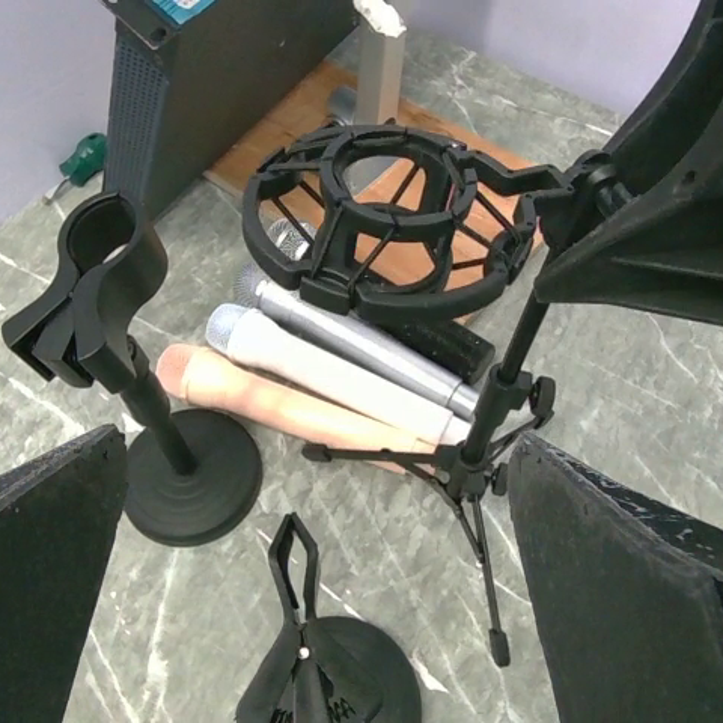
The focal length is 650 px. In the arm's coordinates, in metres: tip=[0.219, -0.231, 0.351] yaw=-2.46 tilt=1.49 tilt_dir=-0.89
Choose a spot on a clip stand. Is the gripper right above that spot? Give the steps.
Clip stand: pixel (121, 302)
Where the gripper would land: (350, 684)
Offset right in the image ≈ -0.109 m
Offset up in the image ≈ 0.139 m
Image right, in the arm's axes = (cos(yaw), sin(yaw)) = (cos(-2.46), sin(-2.46)) = (-0.777, -0.630)
Image up, in the arm's axes = (-sin(yaw), cos(yaw)) = (0.630, -0.777)
Move = offset right × image right + offset up × image up = -0.109 × (-0.777, -0.630) + 0.139 × (0.630, -0.777) = (0.172, -0.039) m
Goal = tip + move = (0.219, -0.231) + (0.172, -0.039) = (0.391, -0.270) m
Length of the move = √(0.172² + (-0.039)²) = 0.176 m
Lined up (within 0.02 m)? 0.176 ≥ 0.02, so no
